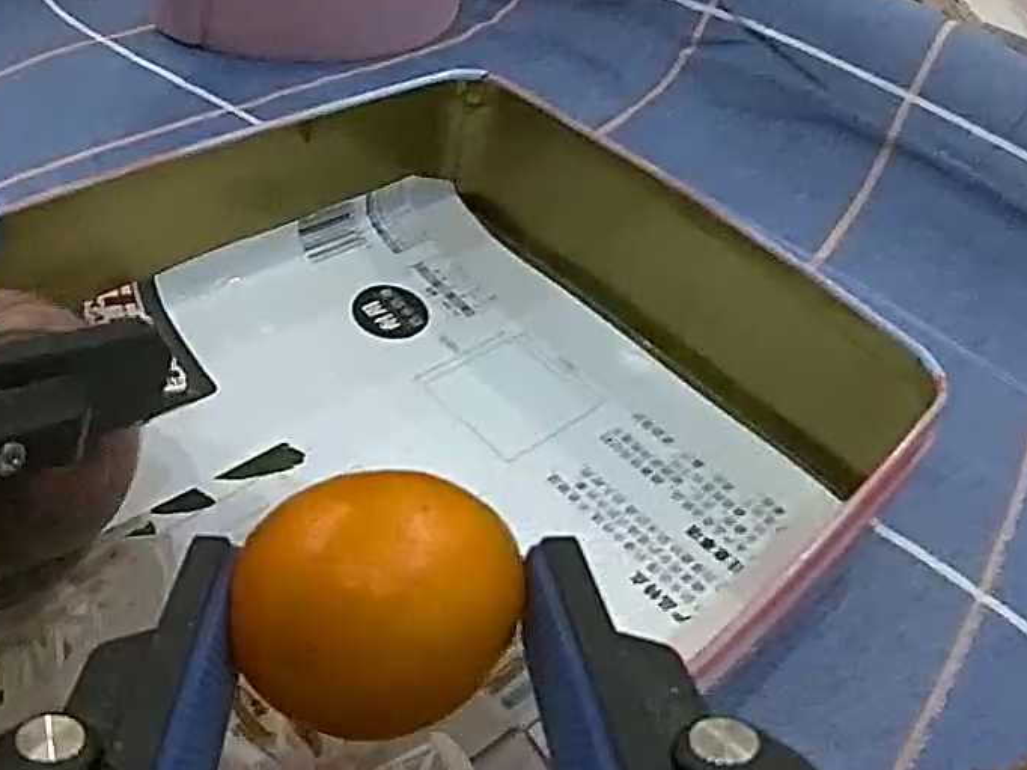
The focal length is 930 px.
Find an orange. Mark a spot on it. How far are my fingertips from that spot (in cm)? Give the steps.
Where the fingertips would meet: at (385, 579), depth ≈ 12.9 cm
Orange: at (378, 589), depth ≈ 10.1 cm
Forward = object depth - fingertip depth = 10.1 - 12.9 = -2.8 cm
Right of the fingertips ≈ -0.1 cm
Down from the fingertips ≈ -0.7 cm
Total distance = sqrt(forward^2 + right^2 + down^2) = sqrt((-2.8)^2 + (-0.1)^2 + (-0.7)^2) = 2.9 cm
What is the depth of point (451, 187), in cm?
26.3
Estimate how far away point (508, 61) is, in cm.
36.3
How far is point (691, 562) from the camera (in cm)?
17.8
